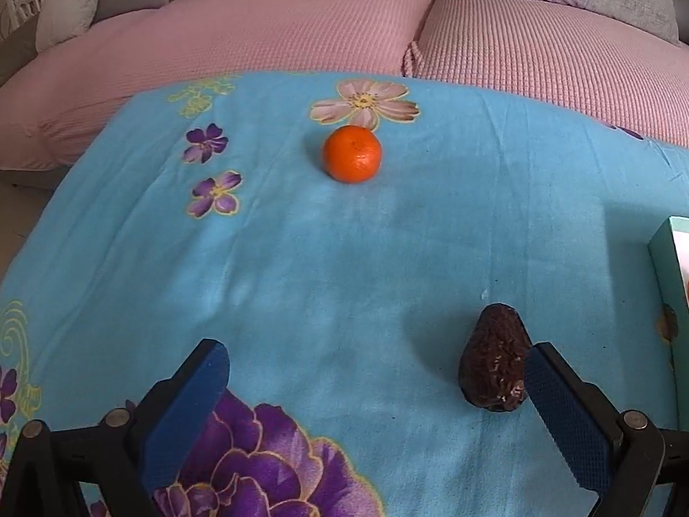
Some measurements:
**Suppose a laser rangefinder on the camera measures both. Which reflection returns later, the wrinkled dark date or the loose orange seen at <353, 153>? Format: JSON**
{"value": "the loose orange"}

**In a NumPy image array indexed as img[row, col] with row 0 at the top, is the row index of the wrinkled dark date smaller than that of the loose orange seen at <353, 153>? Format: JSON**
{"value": "no"}

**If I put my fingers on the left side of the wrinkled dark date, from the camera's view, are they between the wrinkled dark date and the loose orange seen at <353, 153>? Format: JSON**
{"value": "yes"}

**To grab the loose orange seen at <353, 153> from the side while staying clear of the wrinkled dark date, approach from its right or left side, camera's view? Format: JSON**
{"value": "left"}

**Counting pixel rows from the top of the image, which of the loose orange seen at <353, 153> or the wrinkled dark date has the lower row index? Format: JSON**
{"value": "the loose orange"}

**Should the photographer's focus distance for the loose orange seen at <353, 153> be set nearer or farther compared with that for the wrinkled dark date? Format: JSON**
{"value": "farther"}

